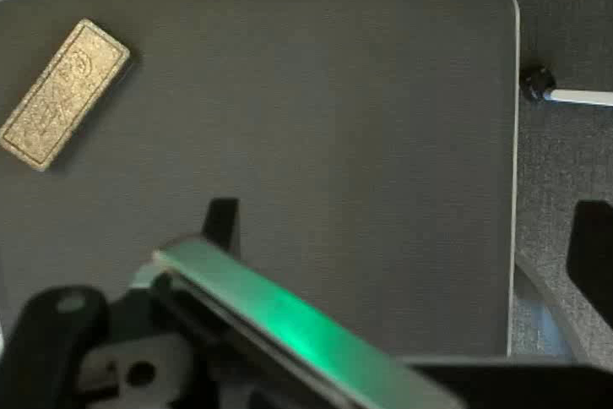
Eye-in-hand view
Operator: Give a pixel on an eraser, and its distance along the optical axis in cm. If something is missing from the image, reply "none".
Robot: (64, 95), 50.9 centimeters
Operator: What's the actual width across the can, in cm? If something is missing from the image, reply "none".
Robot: none
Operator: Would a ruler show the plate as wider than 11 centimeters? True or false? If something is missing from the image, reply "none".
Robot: none
